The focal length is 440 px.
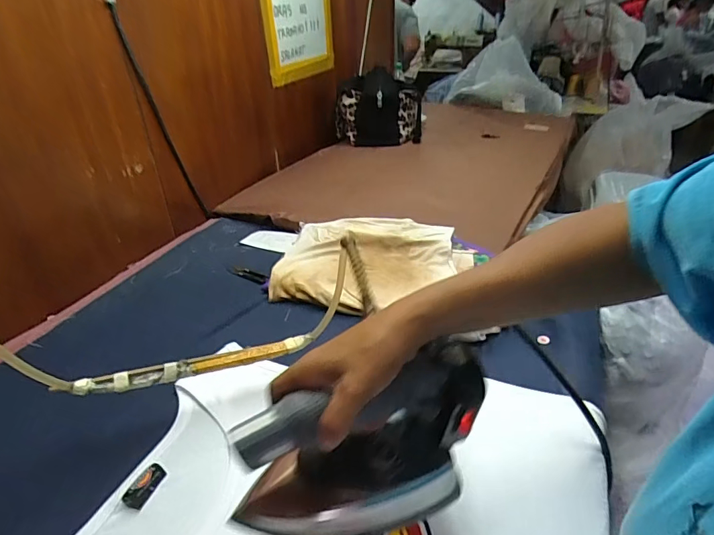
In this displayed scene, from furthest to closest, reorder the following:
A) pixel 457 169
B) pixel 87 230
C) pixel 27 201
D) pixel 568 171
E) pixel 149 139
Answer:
pixel 568 171, pixel 457 169, pixel 149 139, pixel 87 230, pixel 27 201

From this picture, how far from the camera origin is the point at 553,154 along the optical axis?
1.60m

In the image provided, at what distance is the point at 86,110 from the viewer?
0.73 metres

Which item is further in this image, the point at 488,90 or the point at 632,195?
the point at 488,90

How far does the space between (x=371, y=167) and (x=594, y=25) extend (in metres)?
1.78

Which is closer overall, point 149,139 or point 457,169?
point 149,139

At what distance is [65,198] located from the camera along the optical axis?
732 millimetres

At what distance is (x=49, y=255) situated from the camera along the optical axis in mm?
728

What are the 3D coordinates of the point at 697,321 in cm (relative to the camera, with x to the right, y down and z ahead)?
(22.2, 3.5, 28.9)

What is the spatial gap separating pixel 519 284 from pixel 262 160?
102.8cm

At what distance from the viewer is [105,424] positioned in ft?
1.78

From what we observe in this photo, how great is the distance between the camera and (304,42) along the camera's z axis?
132.0cm

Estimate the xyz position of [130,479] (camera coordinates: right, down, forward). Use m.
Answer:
(-0.240, 0.225, 0.470)

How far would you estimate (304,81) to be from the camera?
1301mm

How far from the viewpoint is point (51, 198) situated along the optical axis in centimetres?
71.4

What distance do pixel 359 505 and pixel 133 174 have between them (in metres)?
0.74

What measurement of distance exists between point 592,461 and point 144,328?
2.155 feet

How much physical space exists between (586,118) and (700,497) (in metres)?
2.50

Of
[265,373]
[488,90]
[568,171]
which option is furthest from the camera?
[568,171]

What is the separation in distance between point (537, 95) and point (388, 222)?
1.26 meters

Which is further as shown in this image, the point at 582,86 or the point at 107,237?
the point at 582,86

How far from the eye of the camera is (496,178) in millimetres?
1503

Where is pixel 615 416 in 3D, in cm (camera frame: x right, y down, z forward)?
(45.7, 26.4, 78.6)
